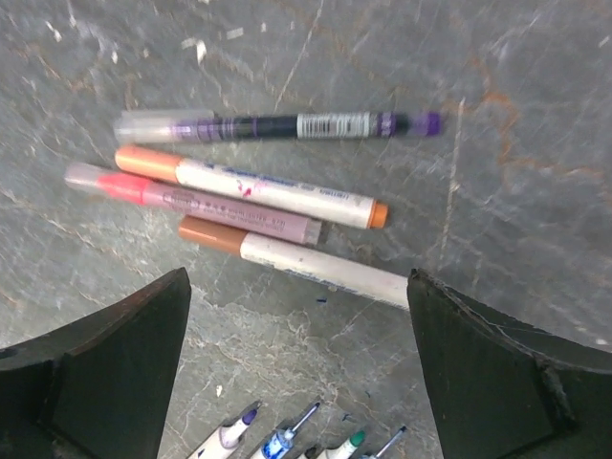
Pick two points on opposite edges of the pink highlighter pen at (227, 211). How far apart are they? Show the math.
Physical span: about 12.1 cm
Edges: (66, 172), (318, 233)
Span in pixels = sqrt((318 - 66)^2 + (233 - 172)^2) = 259 px
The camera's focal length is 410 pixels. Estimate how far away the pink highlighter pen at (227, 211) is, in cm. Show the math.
Distance from the camera = focal length * physical span / span in pixels = 410 * 12.1 / 259 = 19.2 cm
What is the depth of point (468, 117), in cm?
17.2
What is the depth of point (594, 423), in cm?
5.6
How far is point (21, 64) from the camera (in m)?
0.199
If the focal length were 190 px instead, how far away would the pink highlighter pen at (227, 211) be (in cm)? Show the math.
Distance from the camera = focal length * physical span / span in pixels = 190 * 12.1 / 259 = 8.9 cm
